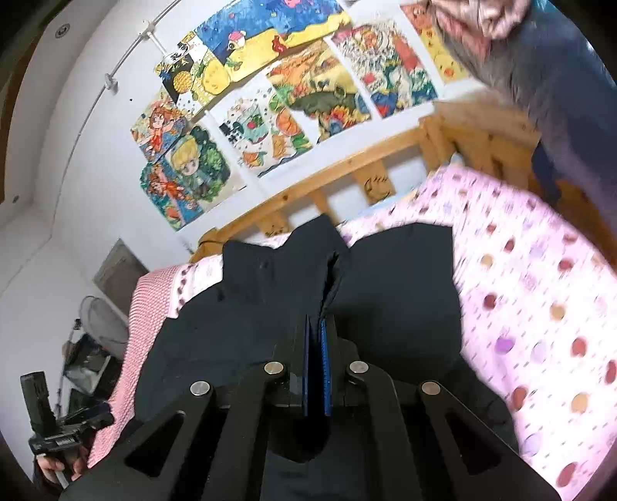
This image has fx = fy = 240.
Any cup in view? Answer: No.
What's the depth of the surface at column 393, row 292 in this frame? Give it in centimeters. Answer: 23.9 cm.
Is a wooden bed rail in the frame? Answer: Yes.
